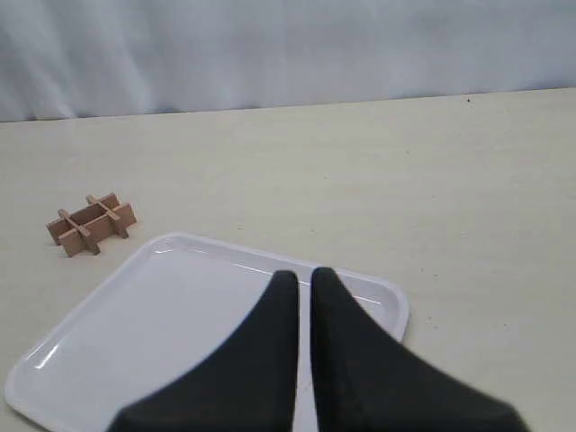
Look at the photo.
Compared with the puzzle at [91, 222], is the spot at [255, 374] farther from the camera?

no

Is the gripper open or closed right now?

It is nearly closed, with only a narrow gap between its fingers.

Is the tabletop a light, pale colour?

Yes, the tabletop is a pale beige colour.

Depth reading at the spot at [517, 73]? Answer in millimeters.

620

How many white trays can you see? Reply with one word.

One

